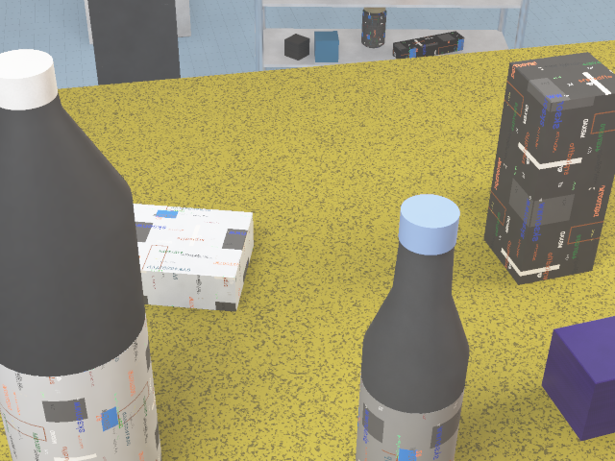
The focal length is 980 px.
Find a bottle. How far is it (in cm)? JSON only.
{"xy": [415, 346], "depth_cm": 52.3}
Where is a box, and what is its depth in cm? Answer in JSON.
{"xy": [553, 167], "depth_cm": 75.1}
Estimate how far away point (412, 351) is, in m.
0.524
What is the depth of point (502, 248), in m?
0.834
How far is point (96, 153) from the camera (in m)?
0.483
